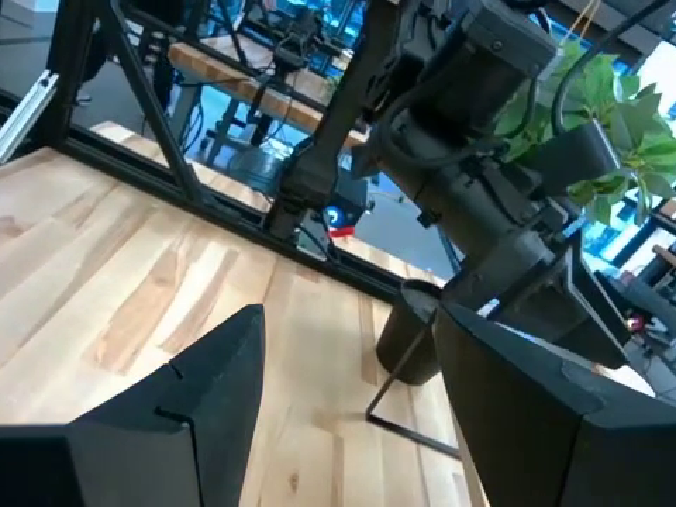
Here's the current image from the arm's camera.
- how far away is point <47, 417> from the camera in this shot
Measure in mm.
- It's 338 millimeters away.
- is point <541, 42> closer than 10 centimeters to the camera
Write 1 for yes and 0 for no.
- 0
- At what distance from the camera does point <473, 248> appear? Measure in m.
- That's 0.299 meters.
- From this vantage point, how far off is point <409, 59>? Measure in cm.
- Maybe 32.9 centimeters.
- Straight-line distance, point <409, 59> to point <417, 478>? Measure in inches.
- Roughly 15.6 inches in a straight line.
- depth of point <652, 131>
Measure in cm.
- That's 37.3 centimeters.
